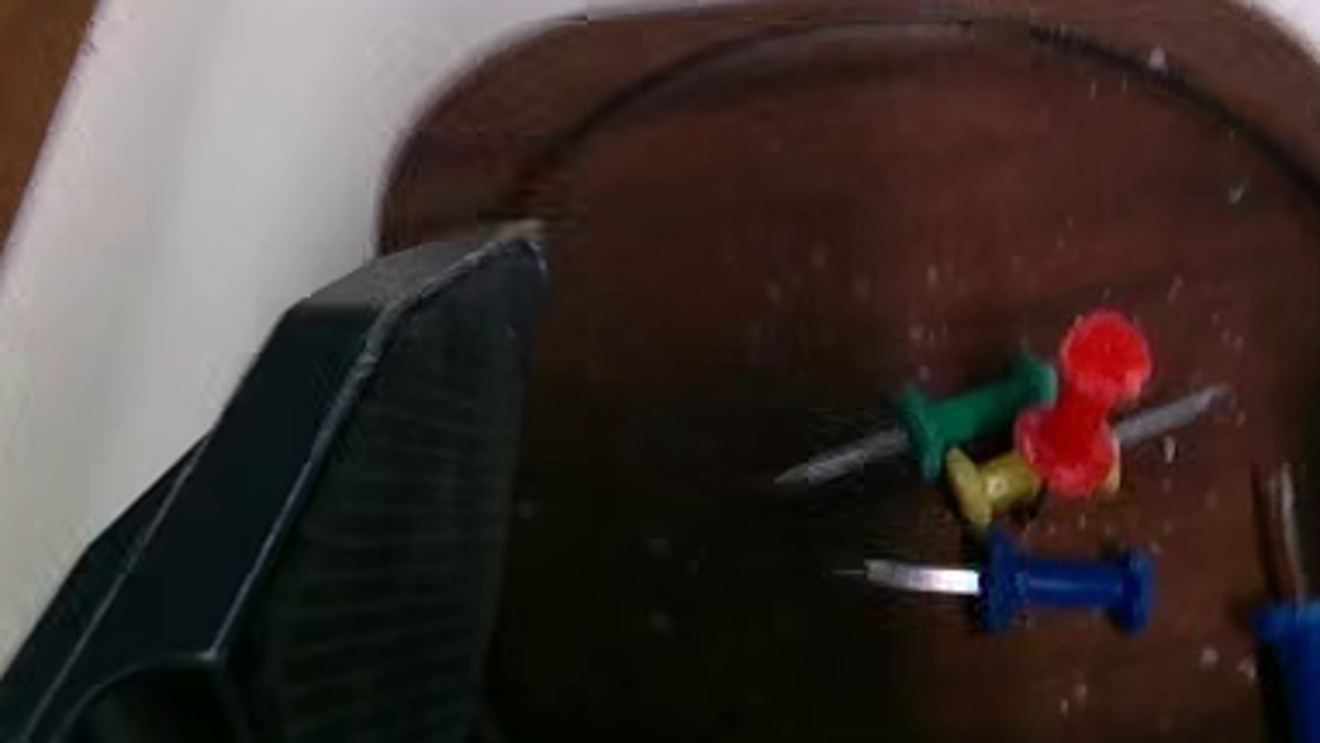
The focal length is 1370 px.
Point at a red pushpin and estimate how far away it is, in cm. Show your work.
Location: (1104, 361)
Edges: (1044, 482), (1132, 325)
Apparent size = √((1132 - 1044)² + (482 - 325)²) = 180 px
True size ≈ 1.8 cm
Depth = focal length × true size / apparent size = 1370 × 1.8 / 180 = 13.7 cm
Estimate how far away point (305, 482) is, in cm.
6.4
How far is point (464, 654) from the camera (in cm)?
8.3
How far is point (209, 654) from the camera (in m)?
0.057
